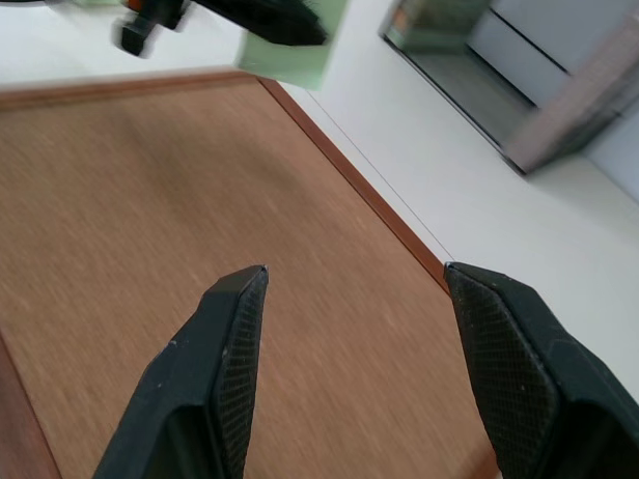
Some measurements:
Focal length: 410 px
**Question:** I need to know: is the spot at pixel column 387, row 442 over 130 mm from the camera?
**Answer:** yes

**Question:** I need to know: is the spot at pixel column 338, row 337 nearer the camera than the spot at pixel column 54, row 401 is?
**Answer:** no

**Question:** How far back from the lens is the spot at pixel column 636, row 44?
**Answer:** 366 mm

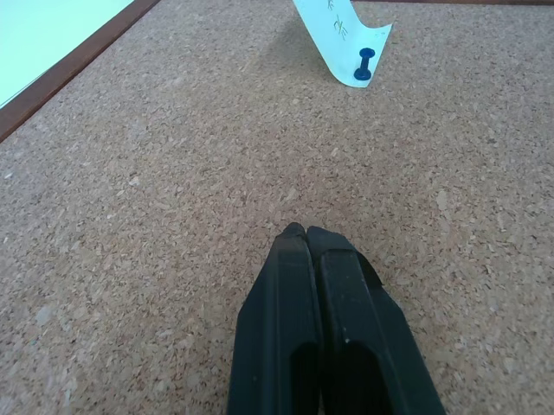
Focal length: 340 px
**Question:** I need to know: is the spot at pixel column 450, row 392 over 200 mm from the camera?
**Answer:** no

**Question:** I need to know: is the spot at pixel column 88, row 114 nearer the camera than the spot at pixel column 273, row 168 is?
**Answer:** no

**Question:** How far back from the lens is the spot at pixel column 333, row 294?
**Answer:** 66 mm

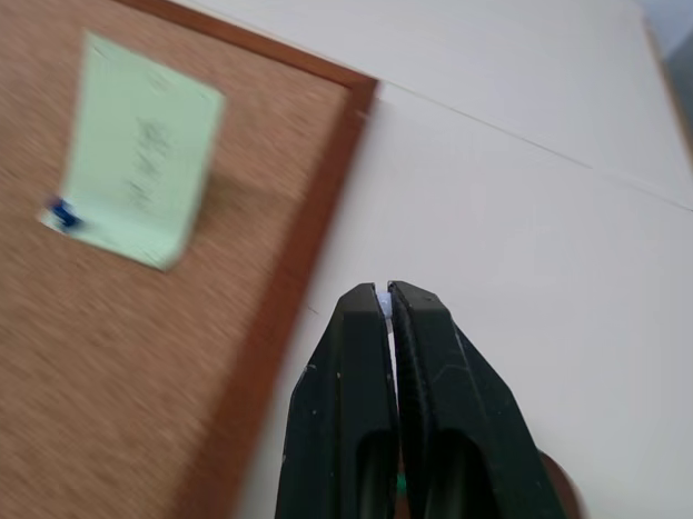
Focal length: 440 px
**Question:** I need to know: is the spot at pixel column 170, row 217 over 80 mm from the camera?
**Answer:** yes

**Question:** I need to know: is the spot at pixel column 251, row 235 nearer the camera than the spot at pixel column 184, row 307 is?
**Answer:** no

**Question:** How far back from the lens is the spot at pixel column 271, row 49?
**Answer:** 262 mm

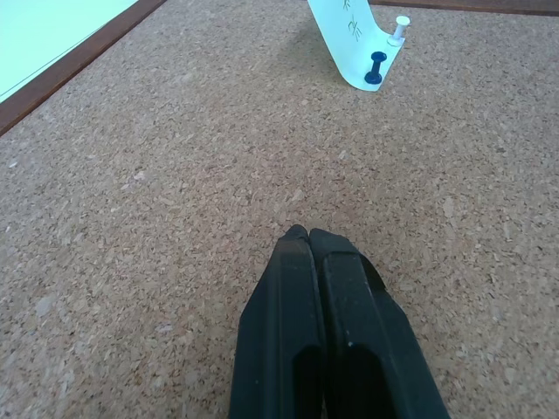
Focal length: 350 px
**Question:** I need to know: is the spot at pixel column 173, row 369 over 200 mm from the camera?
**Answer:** no

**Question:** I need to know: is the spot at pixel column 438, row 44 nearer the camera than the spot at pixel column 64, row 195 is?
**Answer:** no

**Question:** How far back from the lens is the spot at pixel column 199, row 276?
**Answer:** 104 mm

